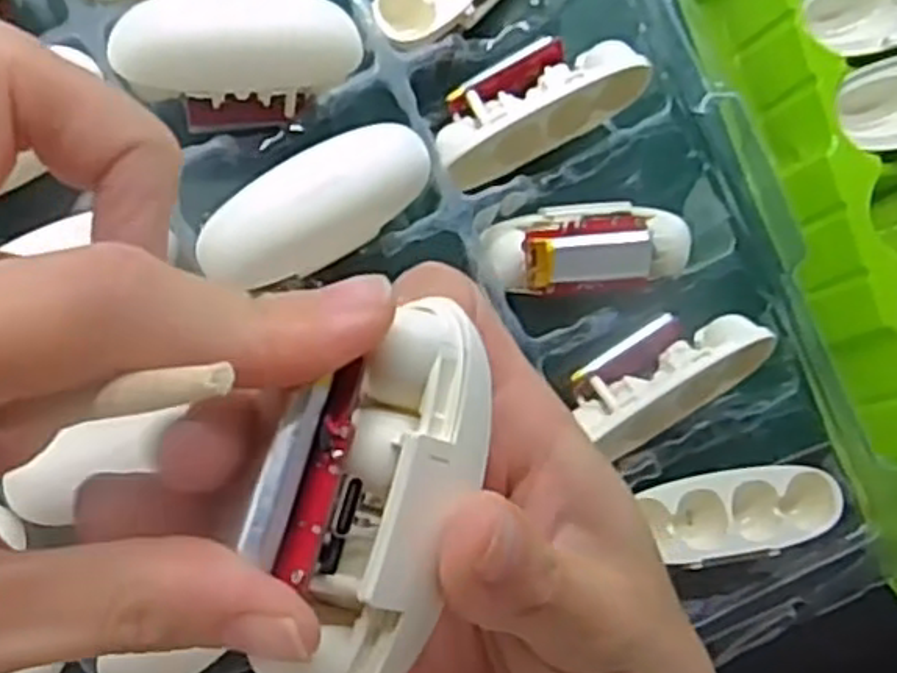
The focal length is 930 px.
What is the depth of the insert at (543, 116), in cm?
26.8
